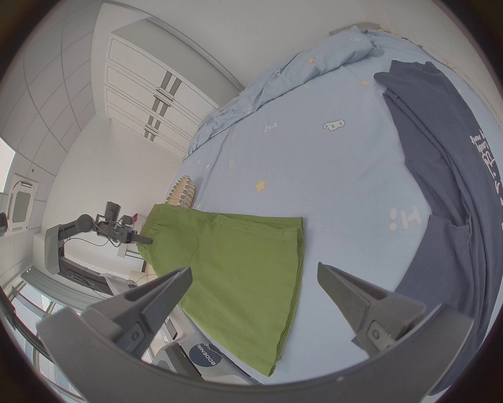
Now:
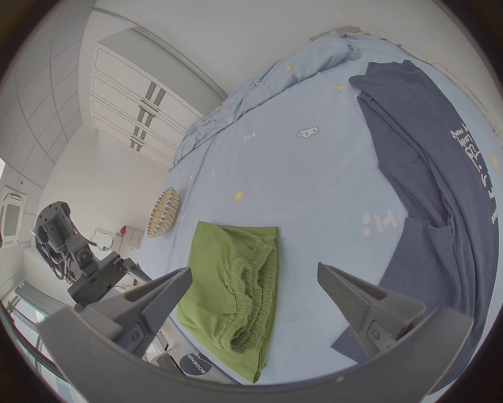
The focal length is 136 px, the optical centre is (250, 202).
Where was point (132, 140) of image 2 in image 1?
[146, 129]
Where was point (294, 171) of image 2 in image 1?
[321, 162]
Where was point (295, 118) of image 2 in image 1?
[320, 110]
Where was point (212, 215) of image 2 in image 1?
[231, 204]
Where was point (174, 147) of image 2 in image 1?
[188, 137]
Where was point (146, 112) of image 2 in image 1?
[161, 102]
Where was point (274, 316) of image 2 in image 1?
[296, 308]
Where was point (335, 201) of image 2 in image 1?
[364, 195]
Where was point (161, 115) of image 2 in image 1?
[176, 105]
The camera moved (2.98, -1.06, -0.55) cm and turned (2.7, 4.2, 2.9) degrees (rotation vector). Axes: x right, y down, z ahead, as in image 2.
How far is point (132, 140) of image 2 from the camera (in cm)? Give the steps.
Match in image 1: (146, 129)
Lens distortion: too large to triangulate
Estimated depth ≈ 160.4 cm
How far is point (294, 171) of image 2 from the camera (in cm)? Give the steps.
Match in image 1: (321, 162)
Lens distortion: too large to triangulate
Estimated depth ≈ 27.7 cm
